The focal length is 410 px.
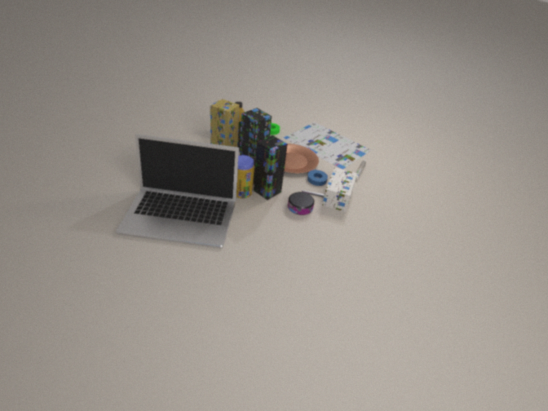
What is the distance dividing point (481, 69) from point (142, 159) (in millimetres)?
2227

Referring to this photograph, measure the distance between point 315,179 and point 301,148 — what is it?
215mm

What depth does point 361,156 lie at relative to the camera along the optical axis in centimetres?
159.8

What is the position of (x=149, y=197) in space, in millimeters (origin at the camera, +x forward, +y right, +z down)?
(1274, -389, -25)

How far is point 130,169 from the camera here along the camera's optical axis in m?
1.400

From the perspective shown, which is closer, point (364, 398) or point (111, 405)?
point (111, 405)

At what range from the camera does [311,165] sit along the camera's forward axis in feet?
4.927

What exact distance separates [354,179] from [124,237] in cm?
74.1

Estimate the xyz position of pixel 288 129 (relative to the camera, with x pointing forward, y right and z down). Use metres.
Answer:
(1.714, 0.060, -0.322)

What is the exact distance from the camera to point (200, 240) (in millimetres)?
1152

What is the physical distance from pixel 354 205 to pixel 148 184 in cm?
67.6

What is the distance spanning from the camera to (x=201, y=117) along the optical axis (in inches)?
67.72

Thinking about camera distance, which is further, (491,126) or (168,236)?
(491,126)

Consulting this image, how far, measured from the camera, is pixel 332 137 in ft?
5.562

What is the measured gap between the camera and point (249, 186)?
1306mm

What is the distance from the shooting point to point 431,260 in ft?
3.914

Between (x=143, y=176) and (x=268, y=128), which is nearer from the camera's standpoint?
(x=143, y=176)

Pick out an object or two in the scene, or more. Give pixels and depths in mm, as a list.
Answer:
- can [301, 203]: 1286 mm
- box [339, 189]: 1303 mm
- laptop [183, 192]: 1297 mm
